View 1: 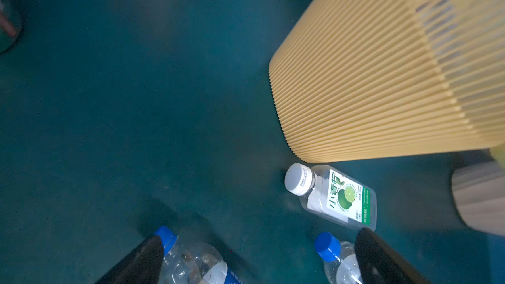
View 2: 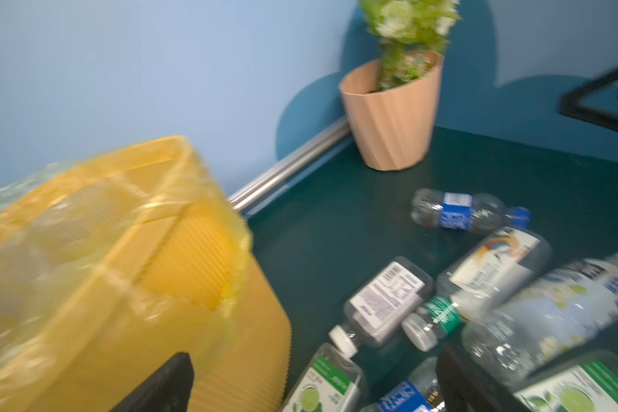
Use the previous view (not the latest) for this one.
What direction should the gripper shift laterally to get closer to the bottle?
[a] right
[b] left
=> [a]
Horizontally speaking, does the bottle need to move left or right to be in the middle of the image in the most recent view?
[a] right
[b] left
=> [b]
